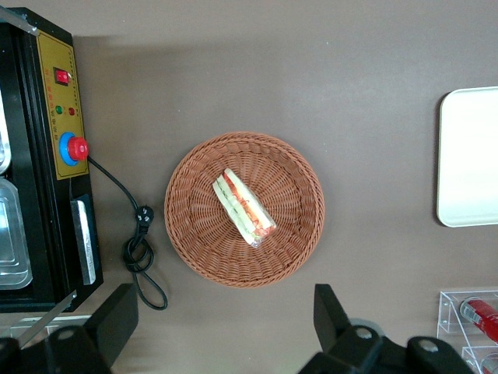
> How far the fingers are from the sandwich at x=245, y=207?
Something like 0.341 m.
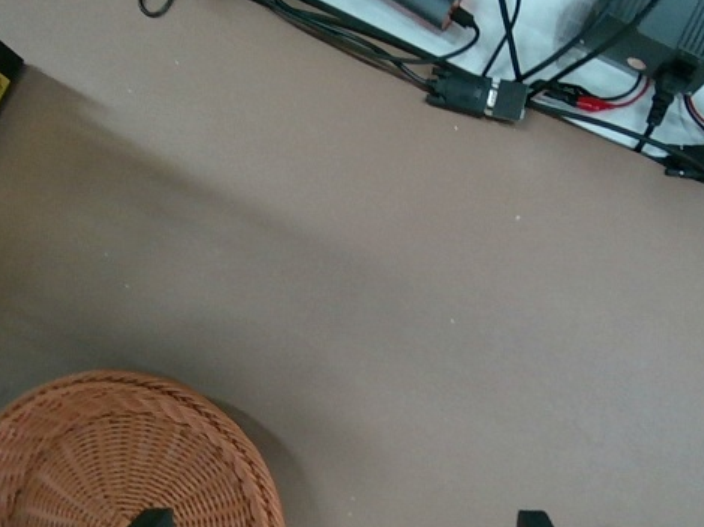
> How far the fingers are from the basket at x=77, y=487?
Something like 0.443 m.
